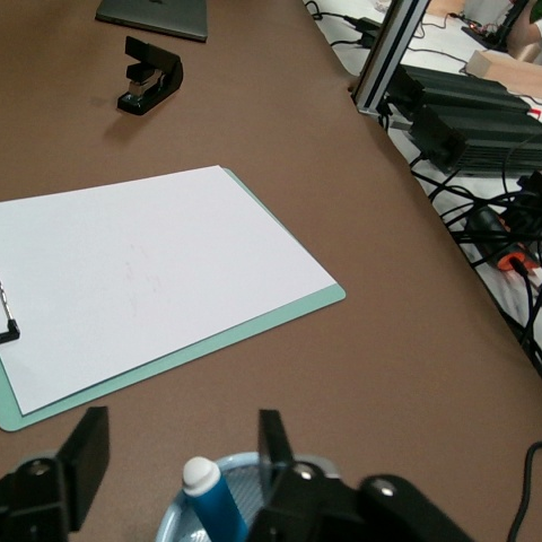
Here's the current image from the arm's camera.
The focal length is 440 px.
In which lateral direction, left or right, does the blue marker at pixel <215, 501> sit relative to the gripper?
right
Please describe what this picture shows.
A brown tabletop holds a green clipboard with blank white paper, a black stapler and a light blue container with a white-capped blue stick, while black equipment and cables lie beyond the table and dark gripper parts appear at the bottom.
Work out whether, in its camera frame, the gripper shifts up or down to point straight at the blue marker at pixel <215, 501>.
down
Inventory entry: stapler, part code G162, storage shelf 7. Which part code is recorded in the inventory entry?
G162
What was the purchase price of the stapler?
The photo cannot show that
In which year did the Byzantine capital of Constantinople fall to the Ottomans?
Constantinople fell to the Ottomans in 1453.
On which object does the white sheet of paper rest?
On the green clipboard
